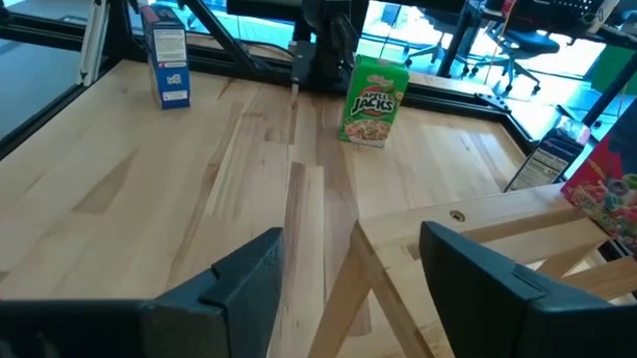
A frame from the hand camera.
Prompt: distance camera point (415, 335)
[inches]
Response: 5.0

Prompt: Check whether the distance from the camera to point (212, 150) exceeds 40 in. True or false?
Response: false

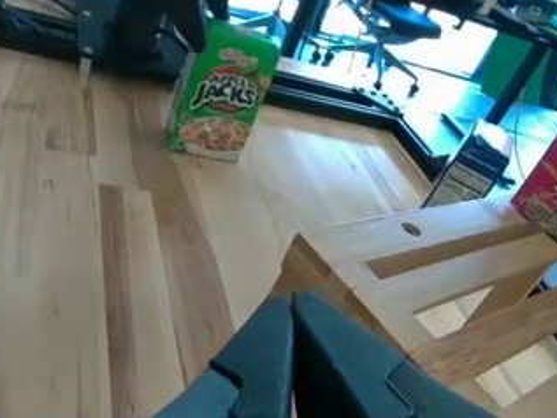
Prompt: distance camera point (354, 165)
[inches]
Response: 26.6

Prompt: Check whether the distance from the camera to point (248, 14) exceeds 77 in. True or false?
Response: true

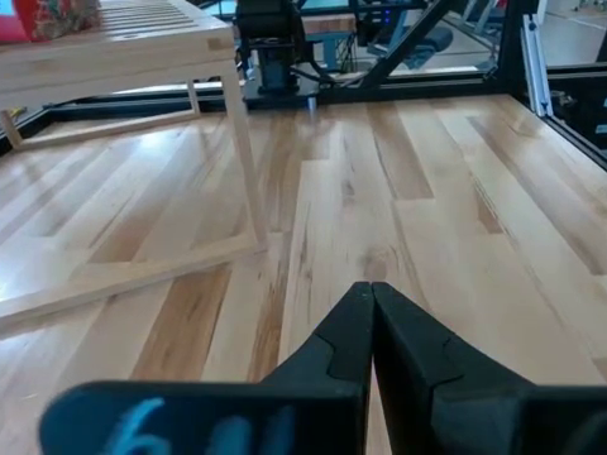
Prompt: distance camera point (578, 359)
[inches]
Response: 8.6

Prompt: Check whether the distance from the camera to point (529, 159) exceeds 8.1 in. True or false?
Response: true

